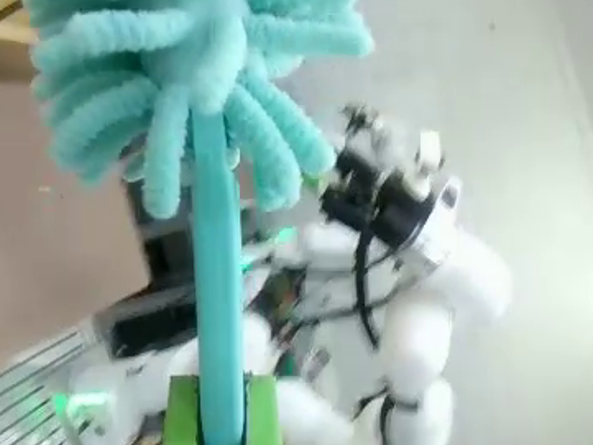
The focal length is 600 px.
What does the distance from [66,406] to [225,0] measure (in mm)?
1111

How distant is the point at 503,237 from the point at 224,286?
3694 mm

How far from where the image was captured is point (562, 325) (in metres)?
3.57

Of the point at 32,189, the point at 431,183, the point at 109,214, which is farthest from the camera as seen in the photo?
the point at 109,214

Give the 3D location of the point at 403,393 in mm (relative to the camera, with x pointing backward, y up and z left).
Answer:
(-814, -238, -155)

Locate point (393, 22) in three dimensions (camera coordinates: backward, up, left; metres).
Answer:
(-3.469, 1.212, -0.608)

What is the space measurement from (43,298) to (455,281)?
63.4 centimetres

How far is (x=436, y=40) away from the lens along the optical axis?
3.45m

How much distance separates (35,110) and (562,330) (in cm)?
349.2

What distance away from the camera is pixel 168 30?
0.350 feet

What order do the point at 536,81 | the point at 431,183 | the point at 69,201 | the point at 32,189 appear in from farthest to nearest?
the point at 536,81 > the point at 69,201 > the point at 32,189 > the point at 431,183

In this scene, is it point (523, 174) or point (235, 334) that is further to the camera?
point (523, 174)

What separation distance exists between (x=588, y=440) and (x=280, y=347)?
2.65 m

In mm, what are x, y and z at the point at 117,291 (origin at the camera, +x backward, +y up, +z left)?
(-1125, -134, 349)

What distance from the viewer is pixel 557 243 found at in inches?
137.83

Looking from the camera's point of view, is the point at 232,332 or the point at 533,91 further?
the point at 533,91

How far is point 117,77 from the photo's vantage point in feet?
0.38

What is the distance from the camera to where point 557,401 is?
3630 mm

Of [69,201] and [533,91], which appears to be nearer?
[69,201]

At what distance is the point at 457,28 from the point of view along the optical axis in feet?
11.19

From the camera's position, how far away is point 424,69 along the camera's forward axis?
3494 mm

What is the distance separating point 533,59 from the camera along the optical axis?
10.990ft

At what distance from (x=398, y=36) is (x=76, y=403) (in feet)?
9.93
